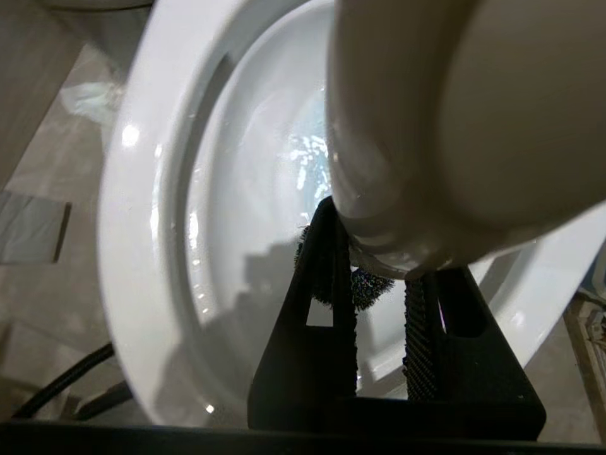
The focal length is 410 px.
[request] What distance separates the surface at x=248, y=318 from the camera?
[reply] 0.377 meters
[request] What depth would a depth sensor at the camera report for the surface at x=224, y=385?
[reply] 0.303 meters
[request] Give the depth of the surface at x=23, y=215 relative to the camera.
[reply] 0.601 meters
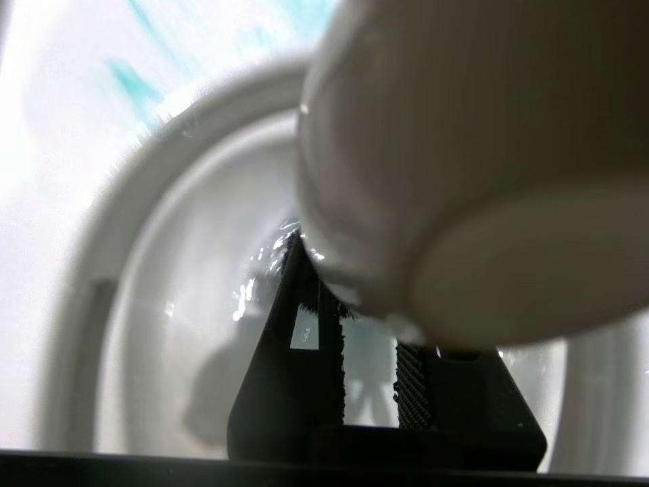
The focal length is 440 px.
[request] What distance separates the surface at x=572, y=454 from the camera?
[reply] 0.248 meters
[request] What depth would a depth sensor at the camera report for the surface at x=66, y=78?
[reply] 0.200 meters
[request] Give the depth of the surface at x=234, y=111 relative to the camera.
[reply] 0.225 meters
